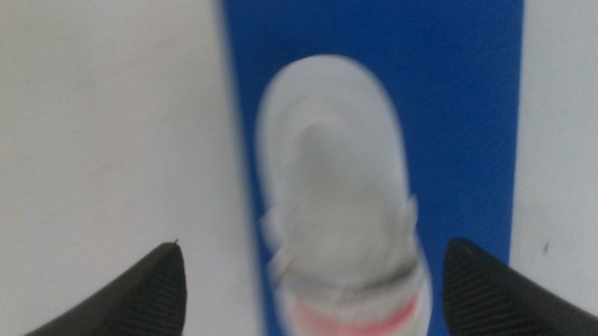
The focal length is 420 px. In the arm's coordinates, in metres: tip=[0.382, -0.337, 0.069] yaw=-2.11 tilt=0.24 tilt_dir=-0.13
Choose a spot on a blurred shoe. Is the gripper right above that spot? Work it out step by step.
Blurred shoe: pixel (337, 187)
Going straight down, the gripper lands at: (323, 228)
Gap right in the picture: about 0.006 m
Gap up in the picture: about 0.016 m
Picture right, in the arm's axes = (cos(yaw), sin(yaw)) = (cos(-2.11), sin(-2.11)) = (-0.513, -0.858)
Picture up, in the arm's axes = (-sin(yaw), cos(yaw)) = (0.858, -0.513)
Move = gap right * picture right + gap up * picture up = 0.006 * (-0.513, -0.858) + 0.016 * (0.858, -0.513) = (0.011, -0.013) m
Goal = tip + move = (0.382, -0.337) + (0.011, -0.013) = (0.393, -0.350) m
Distance to move = sqrt(0.011^2 + (-0.013)^2) = 0.017 m
Lined up (within 0.02 m)? 0.017 < 0.02, so yes
